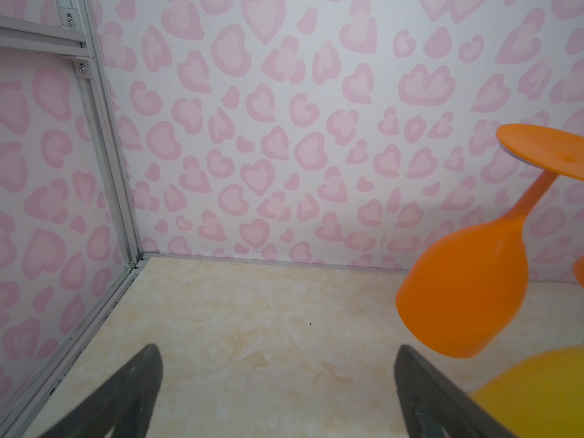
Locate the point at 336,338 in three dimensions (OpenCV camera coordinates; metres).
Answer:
(0.074, 0.192, 0.425)

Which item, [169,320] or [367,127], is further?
[367,127]

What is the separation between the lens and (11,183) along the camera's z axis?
12.10 inches

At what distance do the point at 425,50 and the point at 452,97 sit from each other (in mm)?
97

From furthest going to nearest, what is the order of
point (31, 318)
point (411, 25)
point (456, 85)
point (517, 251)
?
1. point (456, 85)
2. point (411, 25)
3. point (31, 318)
4. point (517, 251)

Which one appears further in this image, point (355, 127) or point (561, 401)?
point (355, 127)

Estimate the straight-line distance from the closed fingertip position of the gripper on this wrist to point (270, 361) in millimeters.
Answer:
323

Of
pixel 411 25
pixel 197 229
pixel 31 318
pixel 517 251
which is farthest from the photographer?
pixel 197 229

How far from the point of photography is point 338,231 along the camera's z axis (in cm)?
58.6

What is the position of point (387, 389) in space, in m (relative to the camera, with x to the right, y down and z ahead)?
(0.136, 0.231, 0.365)

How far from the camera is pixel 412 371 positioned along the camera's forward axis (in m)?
0.08

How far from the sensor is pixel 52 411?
28.3cm

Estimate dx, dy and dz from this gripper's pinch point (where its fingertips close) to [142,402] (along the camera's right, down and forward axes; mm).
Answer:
(-42, 6, -16)

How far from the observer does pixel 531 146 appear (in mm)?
155

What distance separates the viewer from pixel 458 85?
1.540 feet

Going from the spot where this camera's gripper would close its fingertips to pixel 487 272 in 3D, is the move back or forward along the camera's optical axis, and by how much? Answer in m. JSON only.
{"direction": "forward", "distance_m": 0.102}

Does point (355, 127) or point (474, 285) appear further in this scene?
point (355, 127)

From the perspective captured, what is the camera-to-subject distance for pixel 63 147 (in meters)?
0.38

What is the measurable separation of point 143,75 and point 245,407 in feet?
1.75

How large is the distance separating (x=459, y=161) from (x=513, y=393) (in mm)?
476

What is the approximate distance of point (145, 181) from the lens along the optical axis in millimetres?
512

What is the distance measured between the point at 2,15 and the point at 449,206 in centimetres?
79.6

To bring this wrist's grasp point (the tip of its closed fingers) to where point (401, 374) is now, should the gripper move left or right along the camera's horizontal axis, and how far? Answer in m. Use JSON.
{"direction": "right", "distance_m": 0.047}

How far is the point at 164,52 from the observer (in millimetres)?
416

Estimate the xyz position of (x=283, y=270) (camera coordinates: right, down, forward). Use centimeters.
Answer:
(-2.3, 11.0, 55.9)

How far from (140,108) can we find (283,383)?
0.51 meters

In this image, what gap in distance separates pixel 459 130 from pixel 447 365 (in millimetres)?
399
